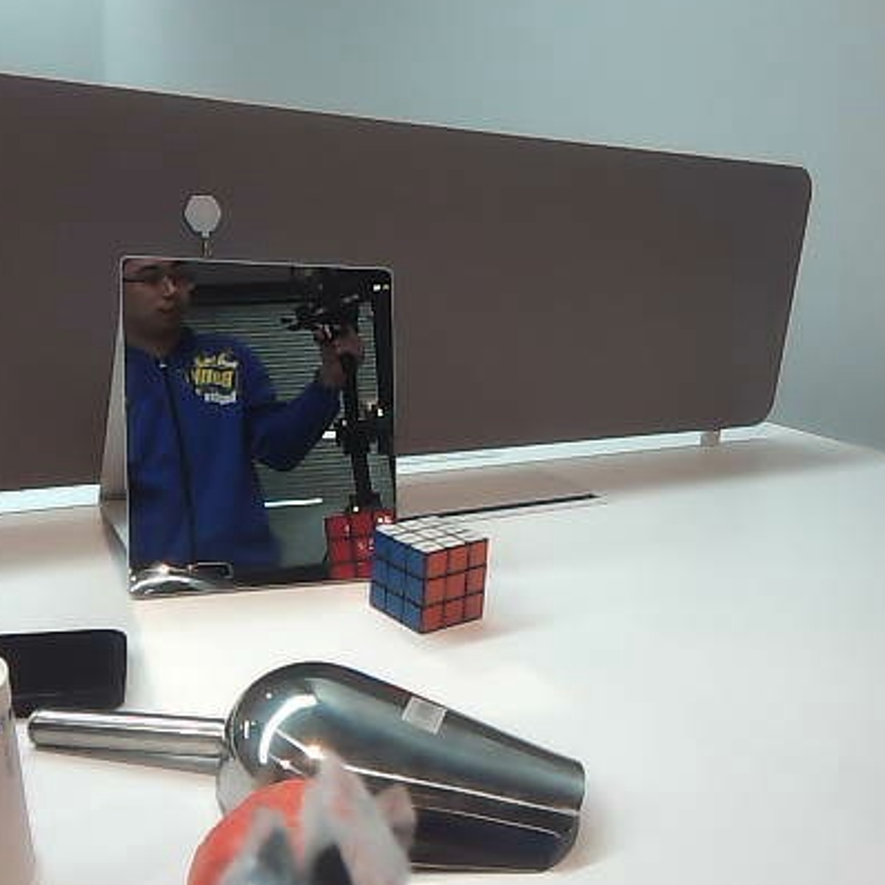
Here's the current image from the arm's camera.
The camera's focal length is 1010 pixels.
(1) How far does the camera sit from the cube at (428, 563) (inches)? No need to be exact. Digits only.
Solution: 26
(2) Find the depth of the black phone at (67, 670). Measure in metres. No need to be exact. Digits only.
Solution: 0.55
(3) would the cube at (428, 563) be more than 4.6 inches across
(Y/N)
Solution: N
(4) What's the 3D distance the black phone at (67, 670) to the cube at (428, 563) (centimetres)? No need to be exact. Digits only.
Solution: 23
